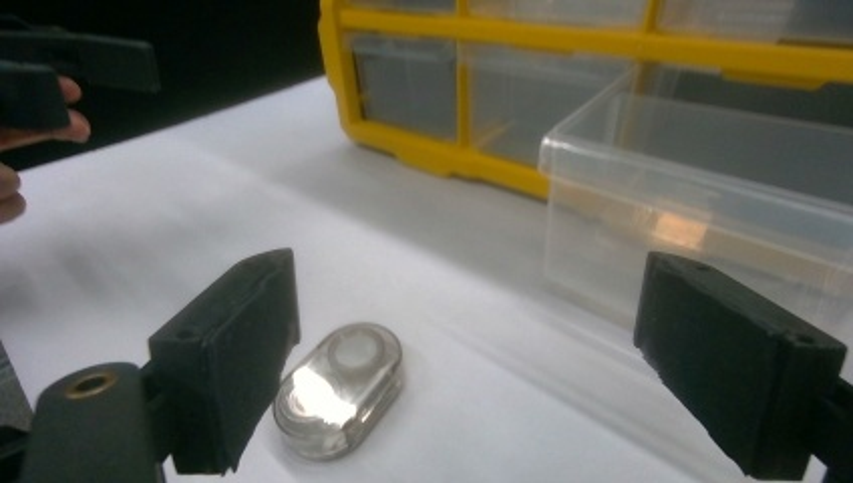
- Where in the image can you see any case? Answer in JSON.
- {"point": [338, 389]}
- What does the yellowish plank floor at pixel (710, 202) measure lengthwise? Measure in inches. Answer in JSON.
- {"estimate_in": null}
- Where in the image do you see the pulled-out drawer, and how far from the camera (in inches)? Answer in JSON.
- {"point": [707, 192], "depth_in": 5.4}
